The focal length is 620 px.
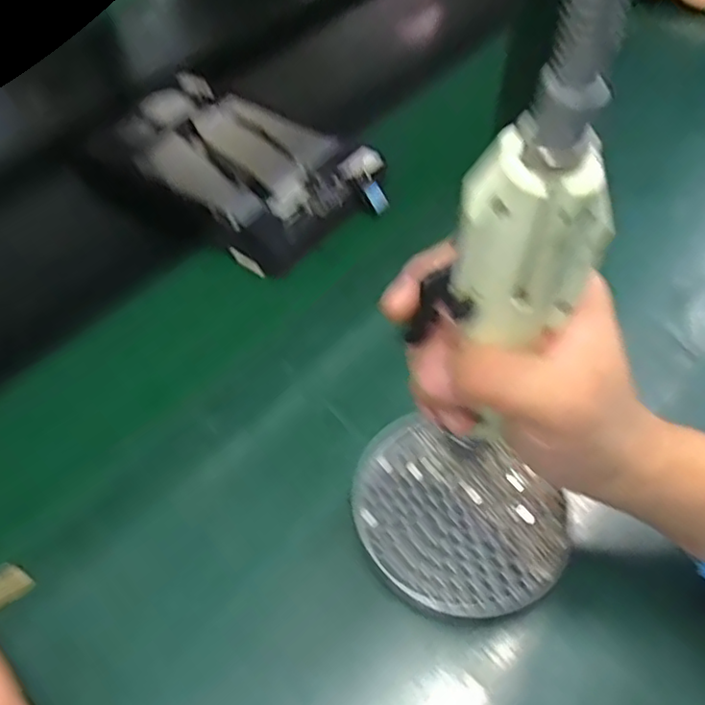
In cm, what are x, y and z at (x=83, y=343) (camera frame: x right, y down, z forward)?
(-20.2, -0.7, 46.9)

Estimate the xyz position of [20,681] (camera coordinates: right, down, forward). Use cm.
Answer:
(-16.2, 16.0, 30.4)

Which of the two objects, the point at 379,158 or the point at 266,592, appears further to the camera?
the point at 379,158

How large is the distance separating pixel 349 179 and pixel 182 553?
32.1 cm

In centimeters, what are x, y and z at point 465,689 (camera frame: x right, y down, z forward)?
(5.6, 16.6, 30.7)

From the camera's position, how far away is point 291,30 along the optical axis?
1.234 meters

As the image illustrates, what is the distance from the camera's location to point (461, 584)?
1.080ft

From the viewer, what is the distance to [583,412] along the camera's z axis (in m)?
0.222

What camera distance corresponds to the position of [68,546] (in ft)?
1.176

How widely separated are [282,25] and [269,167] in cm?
85.4

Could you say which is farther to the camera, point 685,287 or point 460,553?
point 685,287

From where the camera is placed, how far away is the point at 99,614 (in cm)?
33.2

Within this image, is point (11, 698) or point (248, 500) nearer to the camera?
point (11, 698)

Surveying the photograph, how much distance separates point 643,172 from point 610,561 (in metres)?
0.339

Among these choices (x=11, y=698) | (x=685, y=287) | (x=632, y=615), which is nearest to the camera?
(x=11, y=698)

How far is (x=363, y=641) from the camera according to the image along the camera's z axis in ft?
1.061

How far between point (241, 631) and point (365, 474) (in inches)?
4.21

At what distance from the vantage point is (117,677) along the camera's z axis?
1.020ft

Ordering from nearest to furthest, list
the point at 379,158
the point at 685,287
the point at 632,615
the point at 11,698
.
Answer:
the point at 11,698, the point at 632,615, the point at 685,287, the point at 379,158

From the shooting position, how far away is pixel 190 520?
36.6cm

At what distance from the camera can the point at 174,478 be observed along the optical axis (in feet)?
1.256

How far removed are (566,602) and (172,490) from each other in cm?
23.3

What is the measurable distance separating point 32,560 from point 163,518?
2.91 inches
